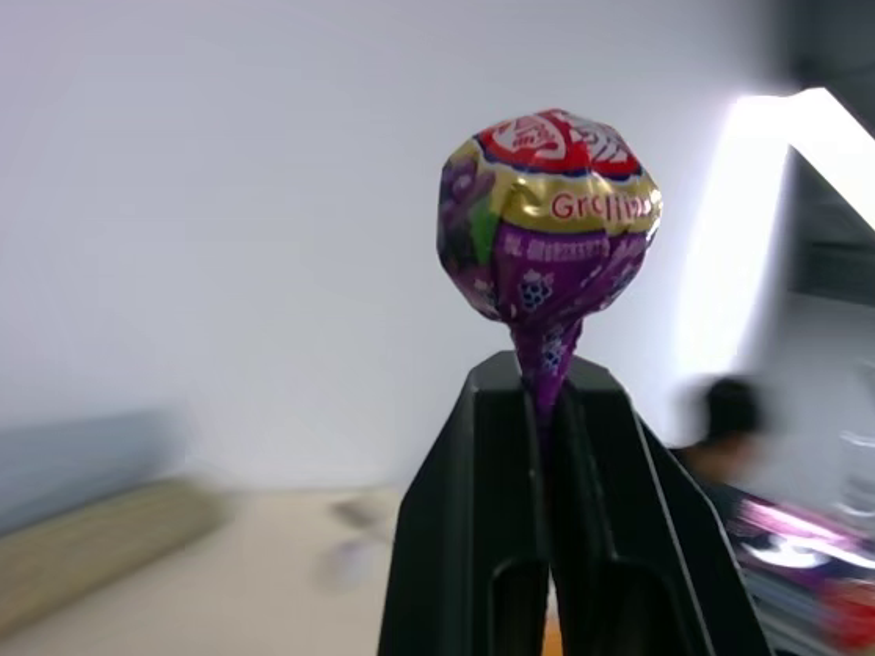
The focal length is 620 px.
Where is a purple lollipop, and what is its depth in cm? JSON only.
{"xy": [549, 212], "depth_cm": 7.0}
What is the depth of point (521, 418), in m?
0.072
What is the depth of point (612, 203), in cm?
7.3
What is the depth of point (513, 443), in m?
0.069
